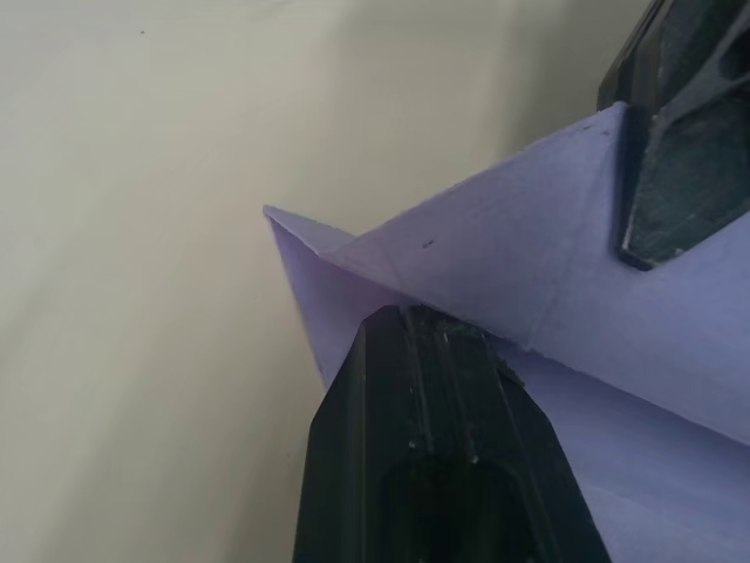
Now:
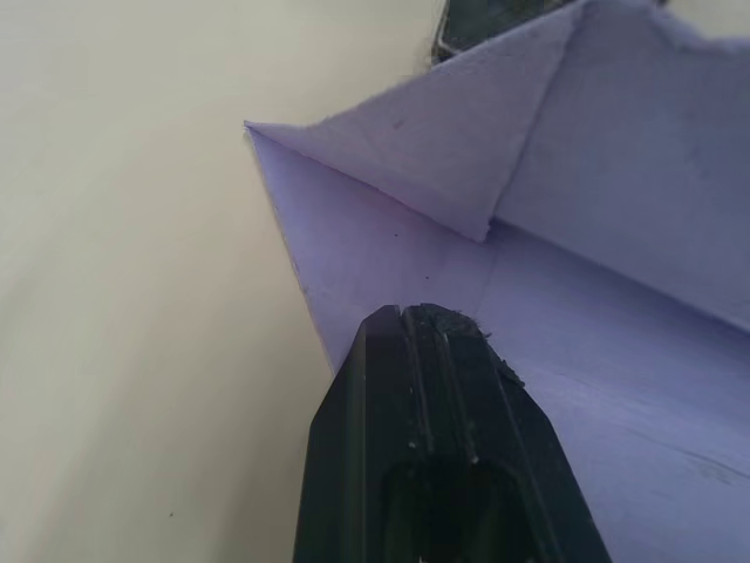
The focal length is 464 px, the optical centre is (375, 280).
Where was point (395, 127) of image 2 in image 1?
moved
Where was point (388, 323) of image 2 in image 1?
on the gripper
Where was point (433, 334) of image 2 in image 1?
on the gripper
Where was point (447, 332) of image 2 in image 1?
on the gripper
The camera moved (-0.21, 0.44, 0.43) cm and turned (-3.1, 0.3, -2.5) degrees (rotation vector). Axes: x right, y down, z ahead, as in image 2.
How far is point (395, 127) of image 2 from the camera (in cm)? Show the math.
Match in image 1: it moved, so can't triangulate
Depth ≈ 9.4 cm
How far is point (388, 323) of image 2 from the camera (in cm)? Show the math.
Match in image 1: it moves with the camera, so can't triangulate
Depth ≈ 7.7 cm
